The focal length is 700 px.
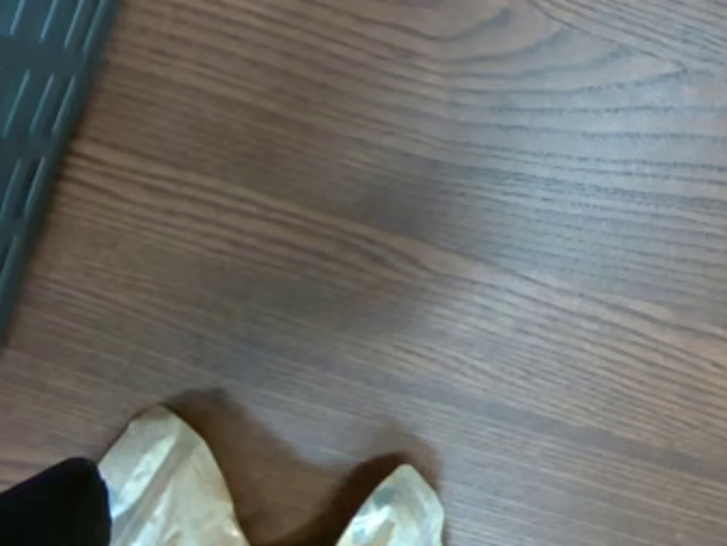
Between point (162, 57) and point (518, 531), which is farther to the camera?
point (518, 531)

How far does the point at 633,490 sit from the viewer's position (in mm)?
368

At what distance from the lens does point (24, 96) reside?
0.272 metres

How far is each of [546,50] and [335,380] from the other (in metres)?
0.199

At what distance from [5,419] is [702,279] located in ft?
1.206

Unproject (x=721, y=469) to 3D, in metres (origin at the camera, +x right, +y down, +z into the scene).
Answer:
(0.196, 0.108, 0.361)

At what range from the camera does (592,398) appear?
1.184 ft

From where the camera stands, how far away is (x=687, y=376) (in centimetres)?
35.4

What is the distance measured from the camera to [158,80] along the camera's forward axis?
35.3 cm

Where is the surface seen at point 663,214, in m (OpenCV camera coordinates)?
(0.153, -0.030, 0.340)

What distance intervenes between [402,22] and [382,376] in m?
0.178

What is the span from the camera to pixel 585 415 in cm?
36.3

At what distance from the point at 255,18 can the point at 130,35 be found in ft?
0.197

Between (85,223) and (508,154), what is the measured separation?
212 millimetres

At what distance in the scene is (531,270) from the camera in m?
0.352

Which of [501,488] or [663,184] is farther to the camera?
[501,488]

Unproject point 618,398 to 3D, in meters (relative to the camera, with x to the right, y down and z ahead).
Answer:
(0.136, 0.067, 0.360)

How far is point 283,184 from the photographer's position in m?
0.356

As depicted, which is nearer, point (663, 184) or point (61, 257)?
point (663, 184)

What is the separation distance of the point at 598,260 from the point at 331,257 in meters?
0.137

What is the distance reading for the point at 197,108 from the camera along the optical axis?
35.3cm
